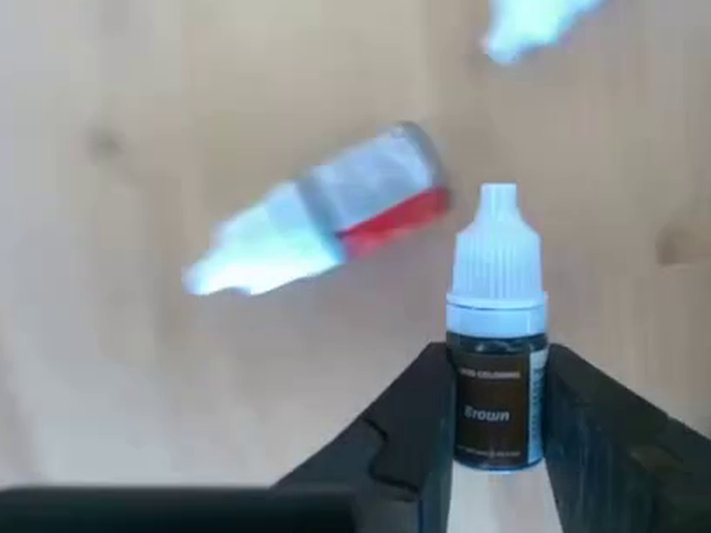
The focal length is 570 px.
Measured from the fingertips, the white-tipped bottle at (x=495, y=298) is 2 centimeters away.
